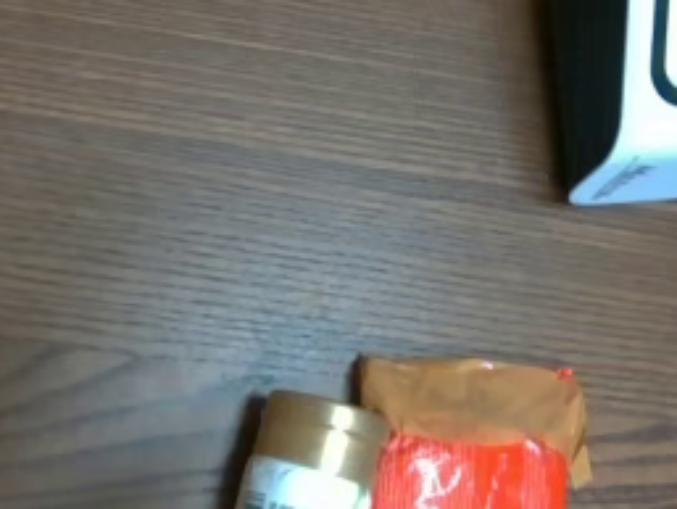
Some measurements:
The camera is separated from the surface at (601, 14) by 0.35 meters.
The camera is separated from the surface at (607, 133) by 0.34 meters.
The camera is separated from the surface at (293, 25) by 0.37 meters.
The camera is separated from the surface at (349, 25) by 0.38 meters.
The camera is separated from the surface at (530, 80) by 0.40 meters.
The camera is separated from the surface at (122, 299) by 0.33 meters.
